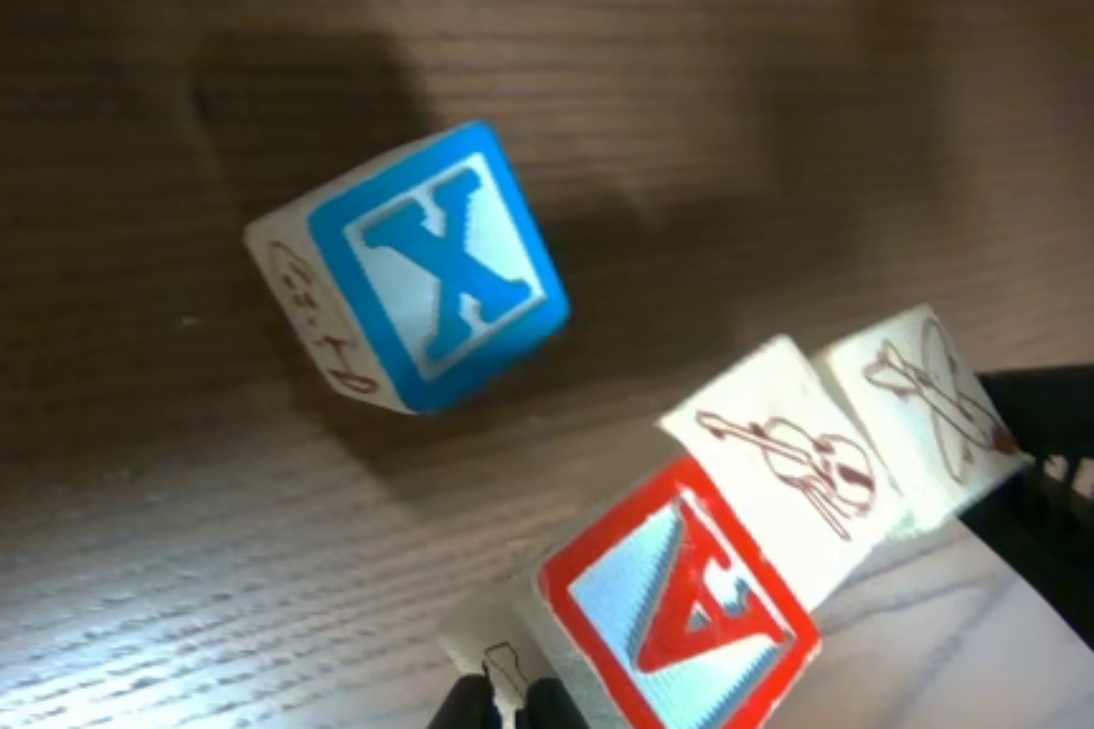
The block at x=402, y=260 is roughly 38 mm across.
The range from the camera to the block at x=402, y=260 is 106 mm.
